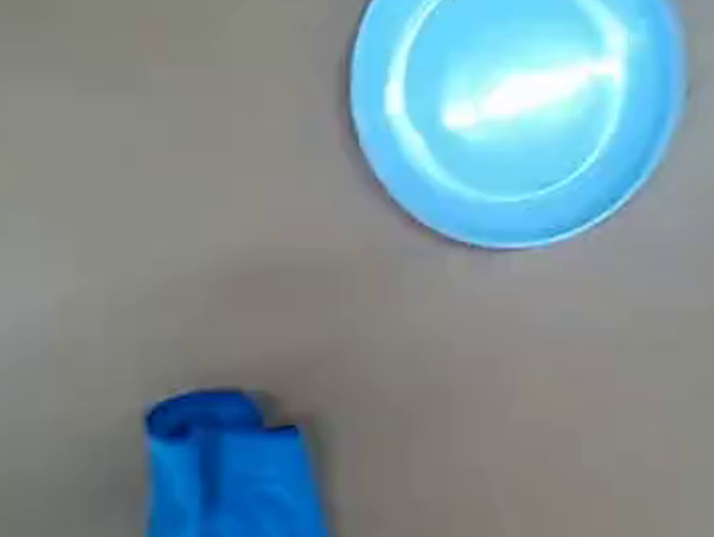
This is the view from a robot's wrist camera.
1. How far is the point at (671, 526) from the point at (677, 204), in cm? Round it. Leave out the unit.
22
2. Tell me the distance from the viewpoint to the point at (272, 476). (Unit: cm) Round it. Leave out the unit.
50
3. How far does the camera sit from the point at (200, 378), in cm? Round it. Leave out the unit.
53
4. Distance, the point at (699, 162) to the point at (200, 378), in cm? Round it. Leave out the unit.
36
5. Give me the range from the camera to the point at (72, 22). (Unit: cm) Round it. Leave out the unit.
51
6. Range to the point at (677, 204), in cm? Round it. Leave out the unit.
50
